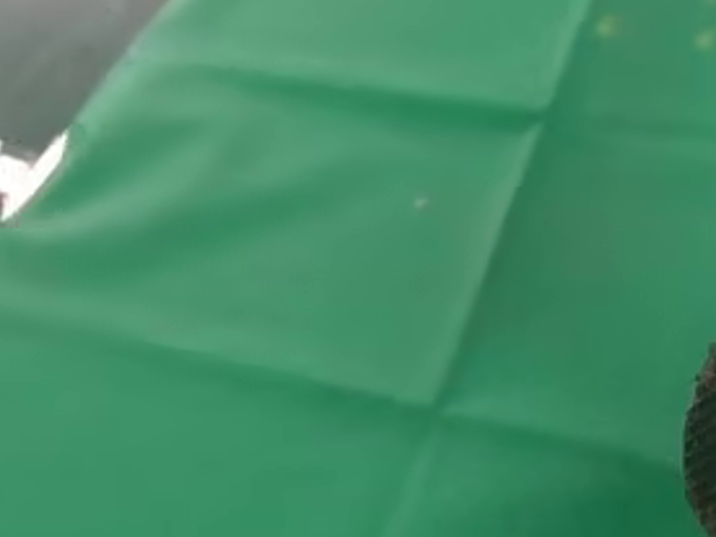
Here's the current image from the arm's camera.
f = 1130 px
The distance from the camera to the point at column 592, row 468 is 59 cm.
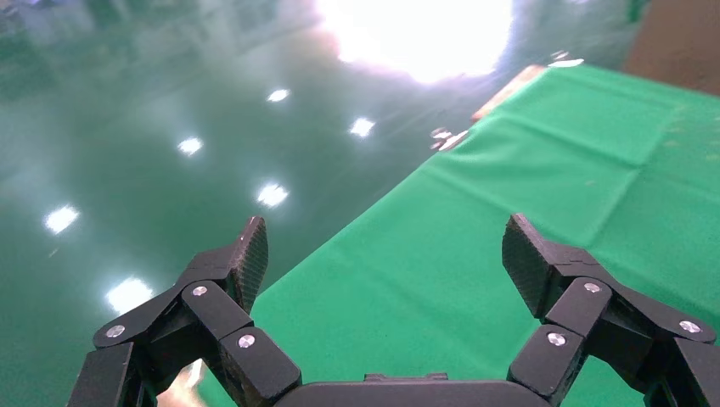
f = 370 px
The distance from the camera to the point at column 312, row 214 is 65 cm.
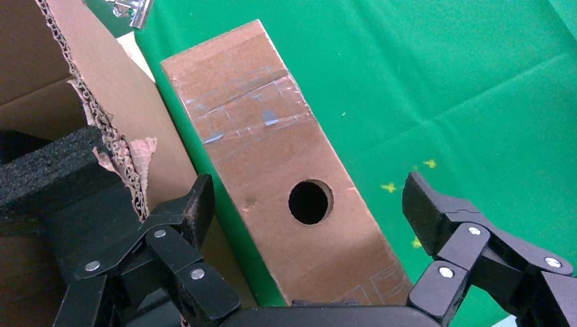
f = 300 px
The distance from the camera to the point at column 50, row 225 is 38 cm.
